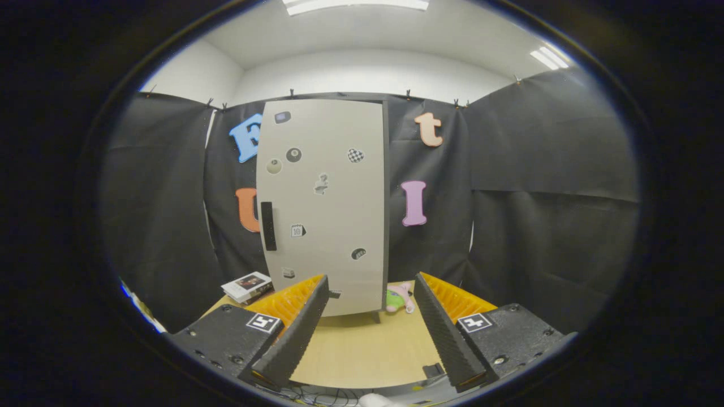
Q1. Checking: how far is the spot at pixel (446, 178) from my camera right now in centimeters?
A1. about 106.2cm

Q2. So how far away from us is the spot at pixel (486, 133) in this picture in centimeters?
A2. about 84.3cm

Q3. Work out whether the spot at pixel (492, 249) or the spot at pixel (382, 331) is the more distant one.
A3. the spot at pixel (492, 249)

